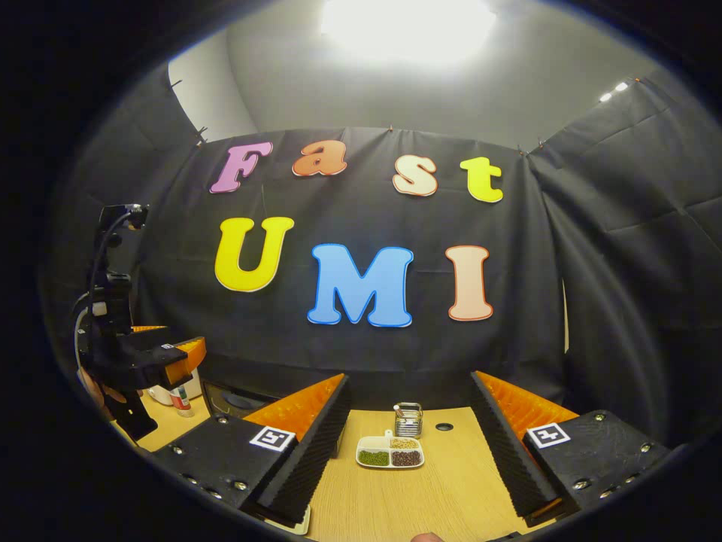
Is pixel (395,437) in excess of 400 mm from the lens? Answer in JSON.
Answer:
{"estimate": true}
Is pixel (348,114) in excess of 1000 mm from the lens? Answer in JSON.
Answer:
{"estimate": true}
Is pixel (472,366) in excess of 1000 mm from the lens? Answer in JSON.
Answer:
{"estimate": false}
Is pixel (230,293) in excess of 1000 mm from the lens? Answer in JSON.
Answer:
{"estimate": false}
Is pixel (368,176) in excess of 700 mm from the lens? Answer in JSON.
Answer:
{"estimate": true}
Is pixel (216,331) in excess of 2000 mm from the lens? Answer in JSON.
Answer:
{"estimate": false}
